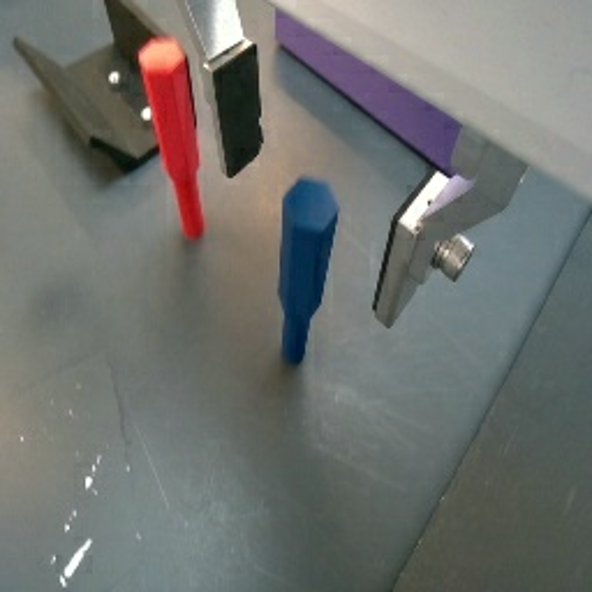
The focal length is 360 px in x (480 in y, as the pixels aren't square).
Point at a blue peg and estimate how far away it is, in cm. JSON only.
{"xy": [301, 271], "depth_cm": 15.8}
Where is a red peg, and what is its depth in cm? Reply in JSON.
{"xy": [172, 137], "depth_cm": 19.8}
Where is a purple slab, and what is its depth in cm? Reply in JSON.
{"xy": [382, 100], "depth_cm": 30.9}
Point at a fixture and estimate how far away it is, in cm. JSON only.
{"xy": [98, 105], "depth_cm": 30.6}
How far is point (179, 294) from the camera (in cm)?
24.1
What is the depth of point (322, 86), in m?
0.342
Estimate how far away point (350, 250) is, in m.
0.264
